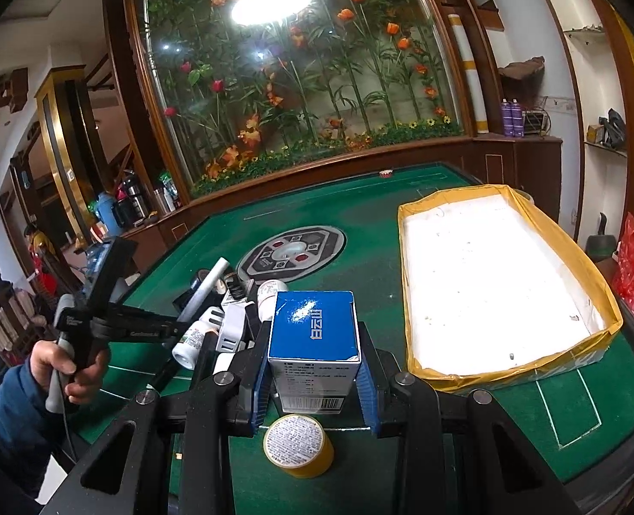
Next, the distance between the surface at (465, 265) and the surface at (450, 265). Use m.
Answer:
About 0.019 metres
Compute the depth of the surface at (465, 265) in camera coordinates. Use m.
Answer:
About 0.272 metres
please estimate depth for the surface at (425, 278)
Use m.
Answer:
About 0.279 metres
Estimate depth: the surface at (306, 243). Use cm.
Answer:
About 45.8 centimetres
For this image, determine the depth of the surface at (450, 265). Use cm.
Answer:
About 28.2 centimetres
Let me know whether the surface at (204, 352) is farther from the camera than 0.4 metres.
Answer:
Nope
